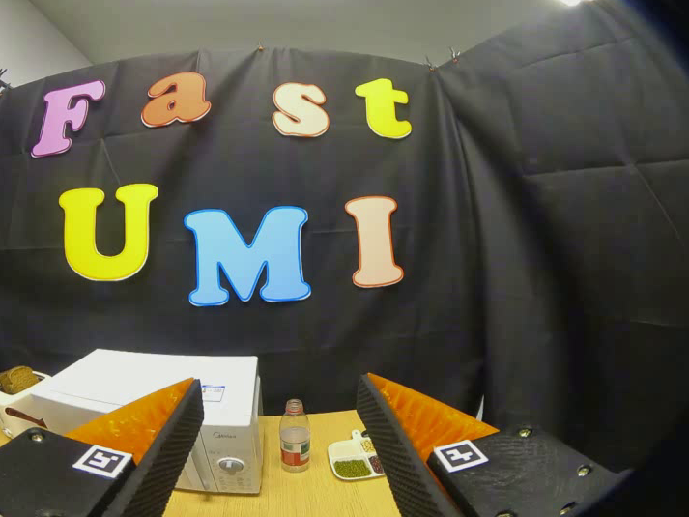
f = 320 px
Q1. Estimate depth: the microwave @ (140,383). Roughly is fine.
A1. 42cm

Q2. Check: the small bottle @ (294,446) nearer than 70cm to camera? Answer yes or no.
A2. Yes

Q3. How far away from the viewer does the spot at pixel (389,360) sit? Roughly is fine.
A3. 90cm

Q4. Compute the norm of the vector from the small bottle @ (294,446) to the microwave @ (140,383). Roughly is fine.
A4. 31cm

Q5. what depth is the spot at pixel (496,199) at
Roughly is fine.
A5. 85cm

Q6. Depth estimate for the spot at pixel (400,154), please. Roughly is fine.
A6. 95cm

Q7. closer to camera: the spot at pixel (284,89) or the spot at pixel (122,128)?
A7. The spot at pixel (122,128)

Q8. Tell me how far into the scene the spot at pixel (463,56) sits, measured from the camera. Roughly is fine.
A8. 90cm

